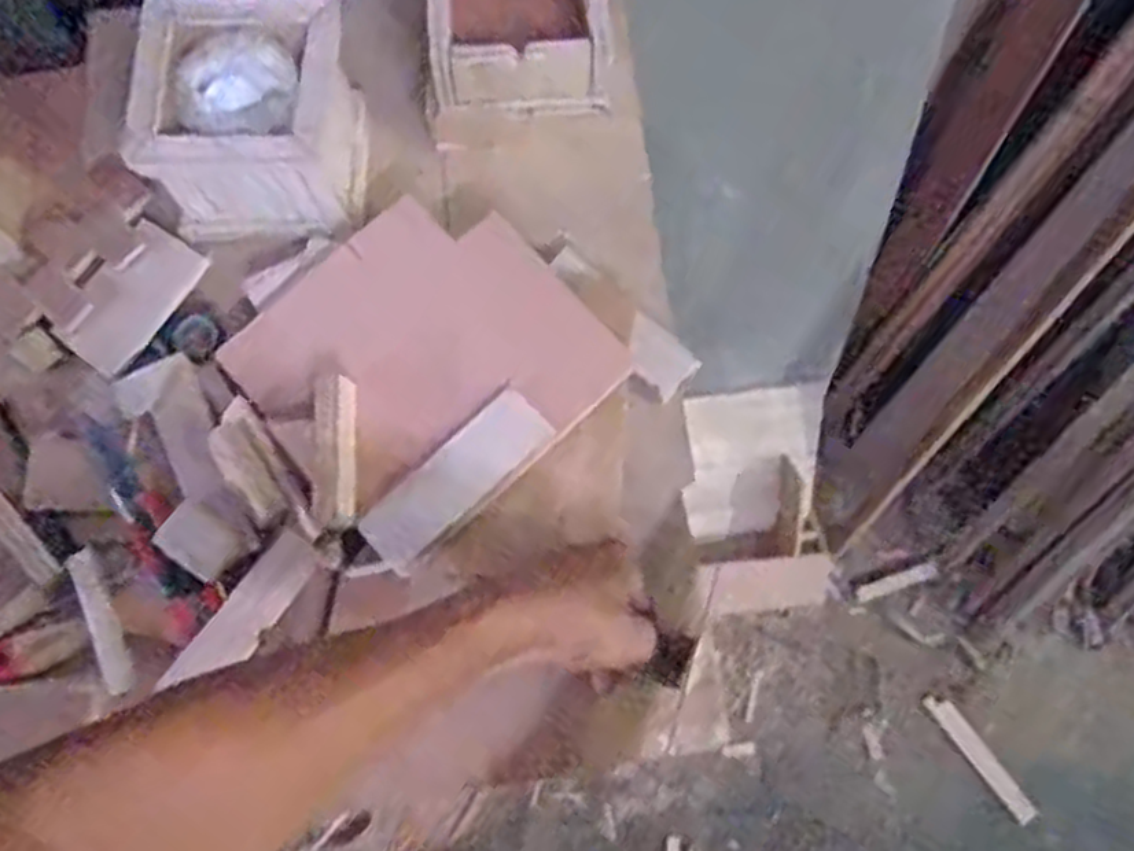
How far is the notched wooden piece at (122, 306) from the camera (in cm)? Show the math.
Edge pixels: (179, 239), (80, 358)
Physical span: about 9.9 cm
Span in the image = sqrt((179 - 80)^2 + (358 - 239)^2) = 155 px
Focal length: about 980 px
Depth = focal length * physical span / span in the image = 980 * 9.9 / 155 = 62.6 cm
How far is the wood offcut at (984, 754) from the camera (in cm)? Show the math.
Edge pixels: (930, 695), (1031, 820)
Physical span: about 21.9 cm
Span in the image = sqrt((1031 - 930)^2 + (820 - 695)^2) = 161 px
Depth = focal length * physical span / span in the image = 980 * 21.9 / 161 = 133.3 cm
